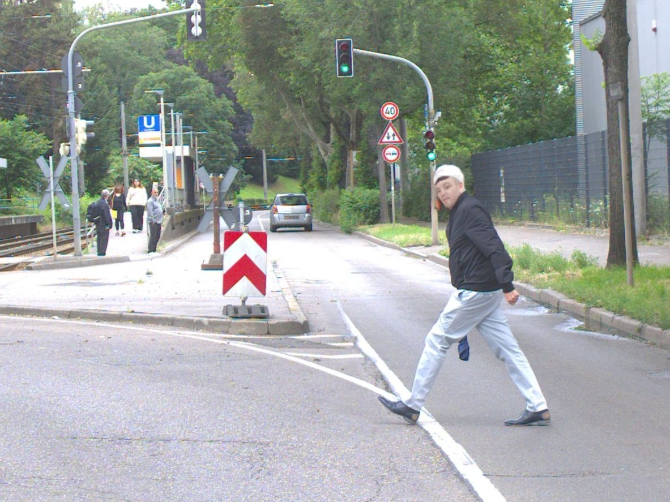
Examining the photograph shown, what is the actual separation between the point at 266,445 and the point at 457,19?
183 ft

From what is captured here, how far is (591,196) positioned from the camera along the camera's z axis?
53.0 metres

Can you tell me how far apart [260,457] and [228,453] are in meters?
0.20

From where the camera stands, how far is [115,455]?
11264mm

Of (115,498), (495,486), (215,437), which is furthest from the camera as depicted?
(215,437)

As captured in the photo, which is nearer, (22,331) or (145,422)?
(145,422)

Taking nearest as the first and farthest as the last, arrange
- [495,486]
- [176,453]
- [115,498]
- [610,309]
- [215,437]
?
[115,498] → [495,486] → [176,453] → [215,437] → [610,309]

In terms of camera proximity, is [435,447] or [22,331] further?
[22,331]

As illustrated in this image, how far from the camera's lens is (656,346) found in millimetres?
20197

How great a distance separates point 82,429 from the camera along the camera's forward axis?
1257cm

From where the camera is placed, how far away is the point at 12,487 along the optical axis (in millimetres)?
10062

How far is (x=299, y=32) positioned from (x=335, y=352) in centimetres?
5736

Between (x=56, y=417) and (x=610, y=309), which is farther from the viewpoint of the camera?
(x=610, y=309)

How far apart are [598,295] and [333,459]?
14.6 m

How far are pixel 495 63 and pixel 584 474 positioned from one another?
67.3 meters

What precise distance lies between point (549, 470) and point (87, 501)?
288 centimetres

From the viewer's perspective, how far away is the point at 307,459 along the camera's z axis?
1130cm

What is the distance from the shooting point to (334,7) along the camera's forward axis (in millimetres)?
65965

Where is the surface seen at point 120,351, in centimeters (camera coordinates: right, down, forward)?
(-210, 97, 1897)

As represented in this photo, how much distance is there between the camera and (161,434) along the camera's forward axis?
40.4 ft

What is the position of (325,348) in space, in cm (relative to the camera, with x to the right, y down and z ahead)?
(-9, 98, 1952)

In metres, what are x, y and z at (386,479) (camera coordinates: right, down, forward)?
(0.28, 1.21, 10.45)

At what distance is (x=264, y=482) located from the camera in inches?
406
